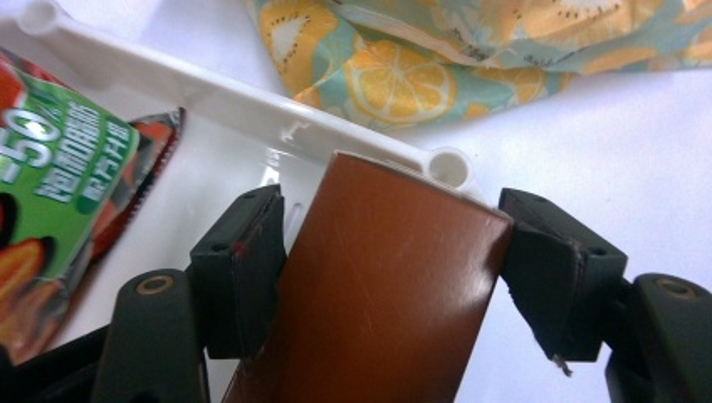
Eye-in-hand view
the depth at point (568,383)? (Unit: centimetres) Digits only.
13.4
From where this photo was taken, how far away is point (598,26)? (Unit: centimetres) Digits only.
11.9
From where this photo was taken, how far away is point (420,49)? (Unit: centimetres) Digits only.
14.6
What's the camera's distance to point (368,180)? (Unit: centimetres) Digits only.
8.4
